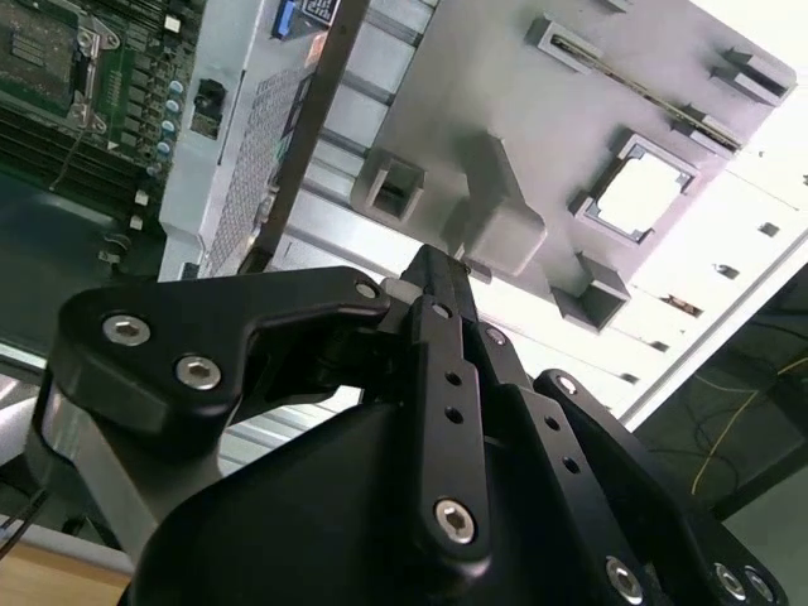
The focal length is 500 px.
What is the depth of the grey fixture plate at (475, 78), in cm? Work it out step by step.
Physical span ≈ 21.4 cm
Edge pixels: (416, 56), (702, 189)
Apparent span = √((702 - 416)² + (189 - 56)²) = 315 px
Distance from the camera = focal length × physical span / apparent span = 500 × 21.4 / 315 = 34.0 cm
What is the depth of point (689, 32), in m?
0.29
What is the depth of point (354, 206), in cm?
36.5
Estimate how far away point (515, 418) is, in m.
0.10
